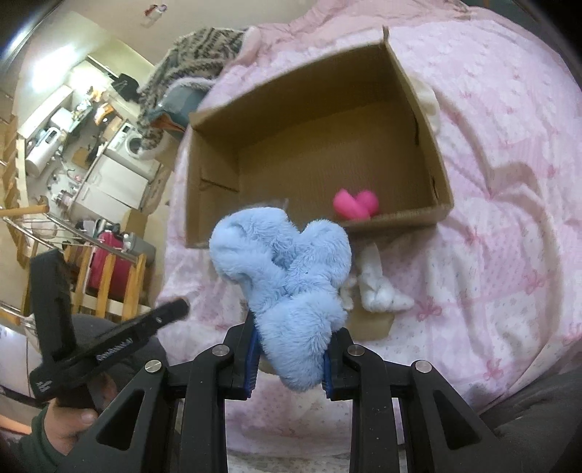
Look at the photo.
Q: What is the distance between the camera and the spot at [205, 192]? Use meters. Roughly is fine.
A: Roughly 0.29 meters.
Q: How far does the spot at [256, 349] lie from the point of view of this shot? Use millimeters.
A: Roughly 87 millimeters.
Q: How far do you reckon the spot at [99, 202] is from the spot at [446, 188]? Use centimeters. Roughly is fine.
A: Roughly 278 centimeters.
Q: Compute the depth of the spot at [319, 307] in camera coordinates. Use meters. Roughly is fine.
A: Roughly 0.09 meters.
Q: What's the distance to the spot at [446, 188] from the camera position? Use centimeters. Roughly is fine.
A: Roughly 12 centimeters.
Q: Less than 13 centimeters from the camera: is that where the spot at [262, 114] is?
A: No.
